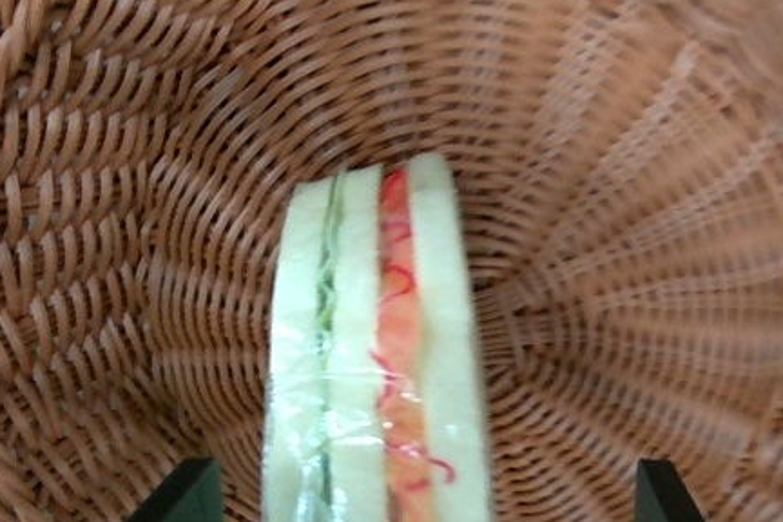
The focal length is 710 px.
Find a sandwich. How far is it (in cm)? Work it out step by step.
Location: (379, 419)
Opposite edges: (267, 412), (483, 412)
Size in the image = 483 - 267 = 216 px
Real size ≈ 5.0 cm
Depth = focal length · real size / size in the image = 710 · 5.0 / 216 = 16.4 cm
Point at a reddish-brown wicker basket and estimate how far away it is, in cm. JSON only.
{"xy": [718, 164], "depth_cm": 21.0}
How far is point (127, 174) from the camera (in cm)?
21.6
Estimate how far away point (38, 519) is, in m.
0.207
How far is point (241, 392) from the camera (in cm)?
23.4
